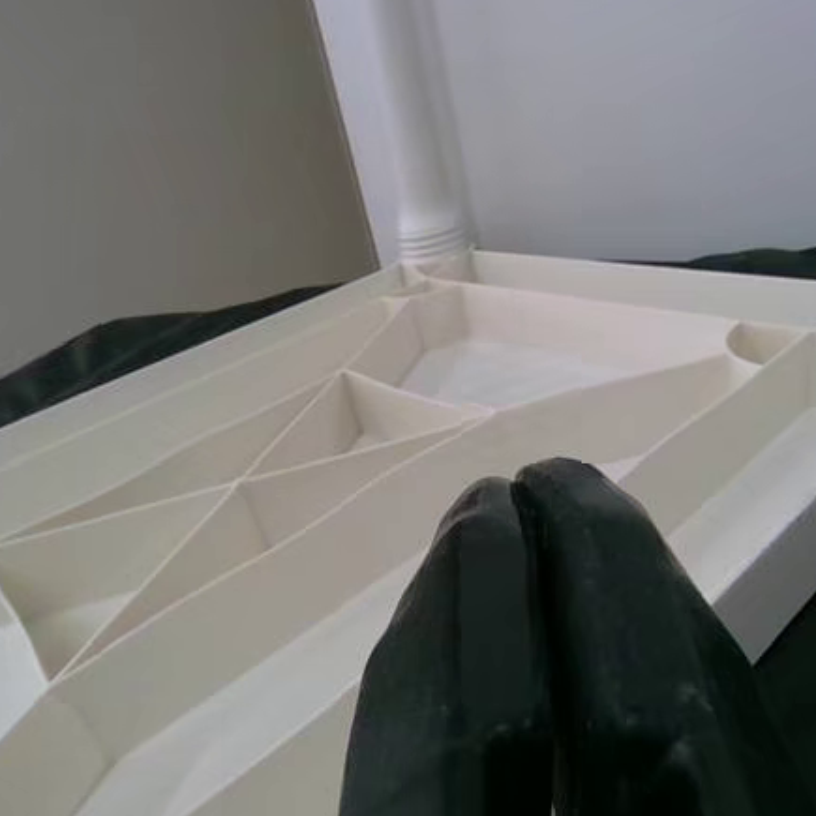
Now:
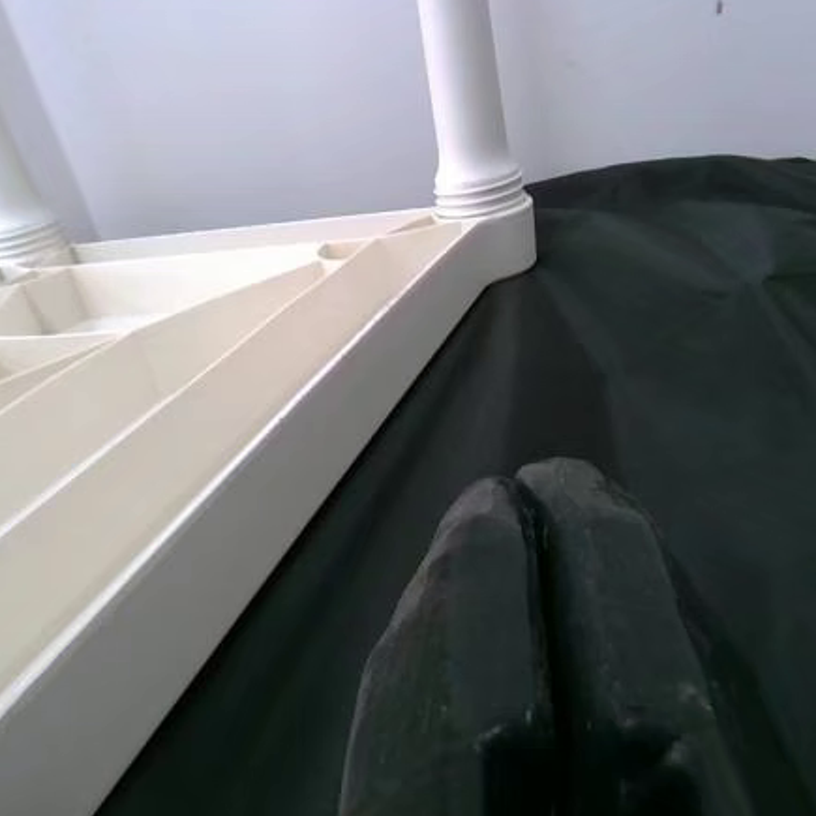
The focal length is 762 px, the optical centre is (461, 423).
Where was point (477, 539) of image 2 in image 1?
on the gripper
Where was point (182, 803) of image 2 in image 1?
out of view
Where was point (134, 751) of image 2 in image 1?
out of view
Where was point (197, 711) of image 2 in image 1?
out of view
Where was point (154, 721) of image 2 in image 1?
out of view
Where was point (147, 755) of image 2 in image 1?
out of view
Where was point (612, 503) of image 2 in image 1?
on the gripper
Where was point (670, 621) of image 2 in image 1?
on the gripper
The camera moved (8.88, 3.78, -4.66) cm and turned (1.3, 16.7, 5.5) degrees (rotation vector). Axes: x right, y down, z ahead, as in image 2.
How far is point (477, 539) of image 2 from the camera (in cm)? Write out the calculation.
In image 1: it moves with the camera, so can't triangulate
Estimated depth: about 7.0 cm
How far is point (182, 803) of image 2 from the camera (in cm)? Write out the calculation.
In image 1: out of view, so can't triangulate
Estimated depth: about 15.9 cm
